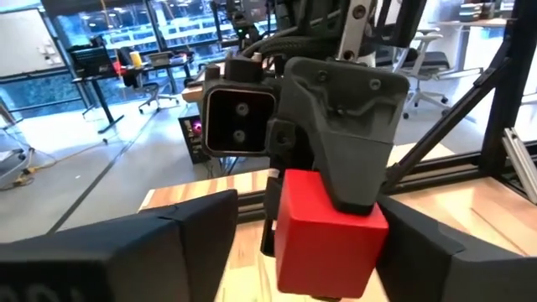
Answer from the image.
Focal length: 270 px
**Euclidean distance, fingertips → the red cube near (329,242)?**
About 3.4 centimeters straight-line.

